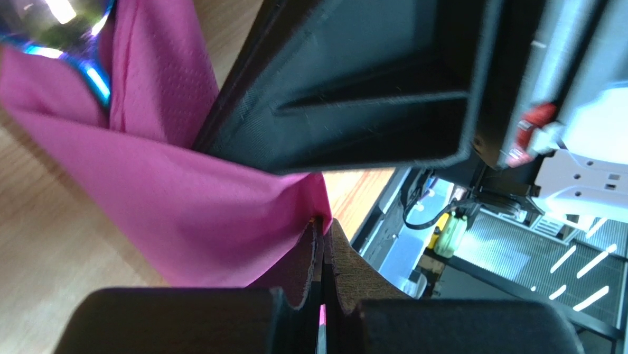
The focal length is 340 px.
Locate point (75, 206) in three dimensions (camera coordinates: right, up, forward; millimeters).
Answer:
(-62, -8, 91)

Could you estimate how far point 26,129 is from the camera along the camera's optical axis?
0.07 meters

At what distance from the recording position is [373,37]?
0.08 m

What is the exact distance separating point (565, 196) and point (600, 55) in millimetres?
348

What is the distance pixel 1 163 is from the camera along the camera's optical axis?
0.07 m

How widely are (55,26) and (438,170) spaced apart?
0.45 metres

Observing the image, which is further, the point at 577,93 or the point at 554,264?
the point at 554,264

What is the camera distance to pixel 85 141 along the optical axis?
8.0cm

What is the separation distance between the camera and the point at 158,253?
0.11 metres

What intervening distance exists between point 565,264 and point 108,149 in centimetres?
490.0

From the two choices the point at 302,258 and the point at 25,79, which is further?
the point at 302,258

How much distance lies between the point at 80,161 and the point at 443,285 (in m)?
4.31

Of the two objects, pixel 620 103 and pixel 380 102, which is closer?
pixel 380 102

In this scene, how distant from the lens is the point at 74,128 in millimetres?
78

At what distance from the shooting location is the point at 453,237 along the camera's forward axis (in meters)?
4.04

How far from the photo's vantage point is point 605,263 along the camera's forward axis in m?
3.73

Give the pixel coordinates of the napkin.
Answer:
[165,194]

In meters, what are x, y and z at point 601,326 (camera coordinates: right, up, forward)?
(3.009, -1.557, 3.422)
